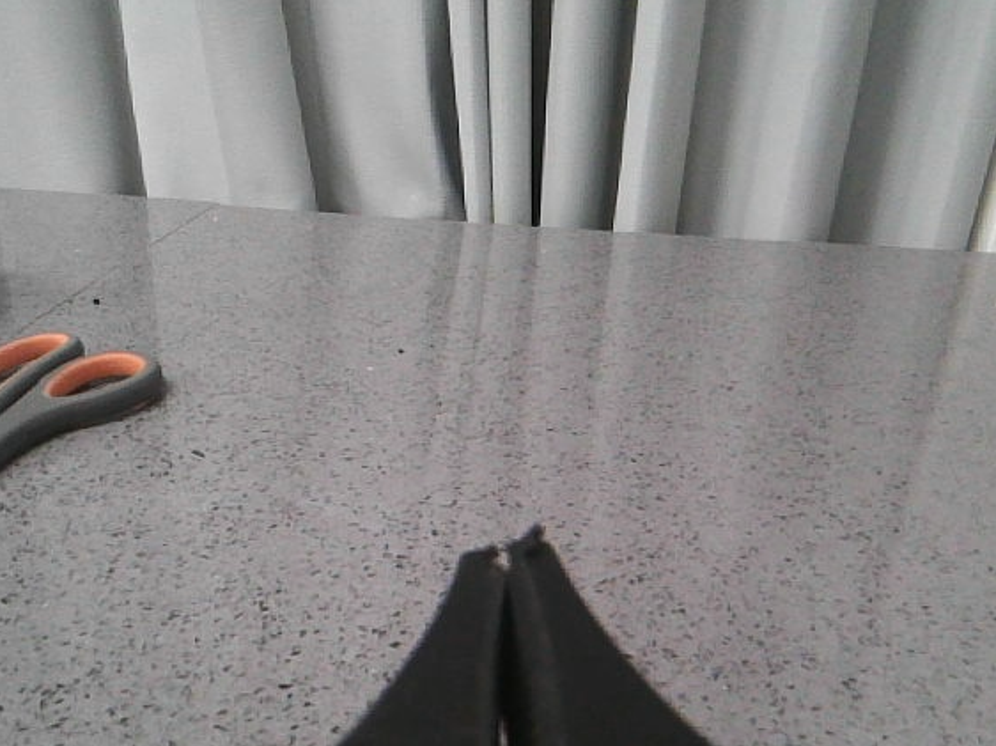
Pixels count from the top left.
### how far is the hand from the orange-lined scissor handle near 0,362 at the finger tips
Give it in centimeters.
That's about 33.2 centimeters.

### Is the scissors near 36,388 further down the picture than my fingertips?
No.

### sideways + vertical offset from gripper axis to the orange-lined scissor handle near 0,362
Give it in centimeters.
Shift 21.1 centimeters to the left and 5.3 centimeters down.

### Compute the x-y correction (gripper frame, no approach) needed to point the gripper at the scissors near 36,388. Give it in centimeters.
Aligning the claw with the scissors near 36,388 in gripper coordinates takes 18.2 centimeters to the left and 5.4 centimeters down.

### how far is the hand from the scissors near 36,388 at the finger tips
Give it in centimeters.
That's about 29.1 centimeters.

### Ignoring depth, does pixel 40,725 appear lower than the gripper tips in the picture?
Yes.

